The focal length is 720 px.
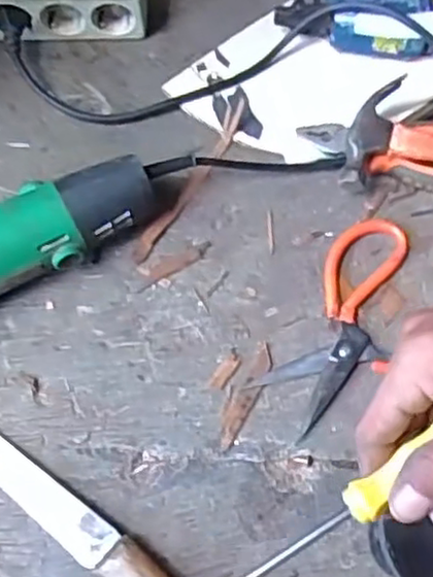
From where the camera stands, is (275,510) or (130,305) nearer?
(275,510)

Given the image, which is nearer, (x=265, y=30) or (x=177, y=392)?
(x=177, y=392)

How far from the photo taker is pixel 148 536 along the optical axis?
1.684 ft

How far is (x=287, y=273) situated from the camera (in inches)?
23.31

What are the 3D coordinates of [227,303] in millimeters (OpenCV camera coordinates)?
(9, 13, 581)

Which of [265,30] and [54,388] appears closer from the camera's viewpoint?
[54,388]

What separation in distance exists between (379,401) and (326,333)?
247 mm

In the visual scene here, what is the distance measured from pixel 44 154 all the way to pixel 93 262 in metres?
0.11

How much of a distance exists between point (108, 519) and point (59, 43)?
42.1cm

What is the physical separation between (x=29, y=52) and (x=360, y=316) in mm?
379

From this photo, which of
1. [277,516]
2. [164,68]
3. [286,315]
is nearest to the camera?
[277,516]

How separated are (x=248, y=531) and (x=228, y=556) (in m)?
0.02

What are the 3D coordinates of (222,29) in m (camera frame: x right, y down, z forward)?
(0.006, -0.236, 0.682)

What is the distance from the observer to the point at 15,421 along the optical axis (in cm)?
54.6

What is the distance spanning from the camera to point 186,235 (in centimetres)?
60.3

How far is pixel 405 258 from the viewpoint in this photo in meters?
0.59

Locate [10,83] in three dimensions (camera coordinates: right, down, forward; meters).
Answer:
(-0.177, -0.175, 0.643)

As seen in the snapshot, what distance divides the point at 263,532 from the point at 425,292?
0.759 ft

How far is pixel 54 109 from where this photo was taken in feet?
2.09

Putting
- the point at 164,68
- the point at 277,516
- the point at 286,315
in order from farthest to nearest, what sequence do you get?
the point at 164,68
the point at 286,315
the point at 277,516

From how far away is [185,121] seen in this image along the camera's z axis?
63.6 cm

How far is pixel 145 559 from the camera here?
49.0 cm

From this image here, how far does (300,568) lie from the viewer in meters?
0.50
